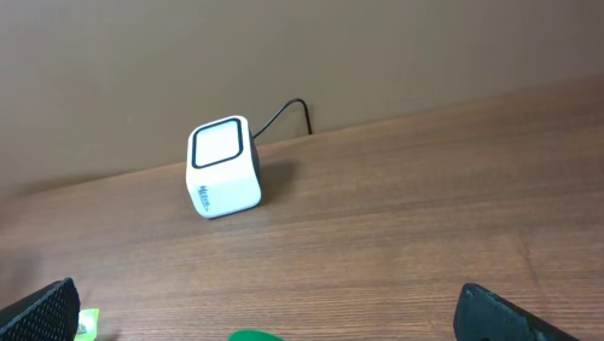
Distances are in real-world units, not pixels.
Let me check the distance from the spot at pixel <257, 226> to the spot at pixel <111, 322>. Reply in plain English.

The 3D distance between the spot at pixel <257, 226> and the spot at pixel <111, 322> comes to 7.2 inches.

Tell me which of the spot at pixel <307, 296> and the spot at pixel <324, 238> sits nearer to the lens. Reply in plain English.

Of the spot at pixel <307, 296> and the spot at pixel <324, 238>, nearest the camera position is the spot at pixel <307, 296>.

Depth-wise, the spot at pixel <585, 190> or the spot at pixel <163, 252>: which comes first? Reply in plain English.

Checking the spot at pixel <585, 190> against the spot at pixel <163, 252>, the one with less depth is the spot at pixel <585, 190>.

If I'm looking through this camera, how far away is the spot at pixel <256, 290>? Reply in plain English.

The estimated depth of the spot at pixel <256, 290> from the camera is 14.6 inches.

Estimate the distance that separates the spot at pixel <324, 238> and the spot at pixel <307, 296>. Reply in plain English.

distance from the spot at pixel <324, 238> to the spot at pixel <307, 296> is roughly 3.0 inches

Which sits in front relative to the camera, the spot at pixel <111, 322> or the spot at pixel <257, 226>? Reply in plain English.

Of the spot at pixel <111, 322> and the spot at pixel <257, 226>, nearest the camera position is the spot at pixel <111, 322>.

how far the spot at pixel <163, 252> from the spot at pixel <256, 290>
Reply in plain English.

The spot at pixel <256, 290> lies at a distance from the spot at pixel <163, 252> of about 6.3 inches.

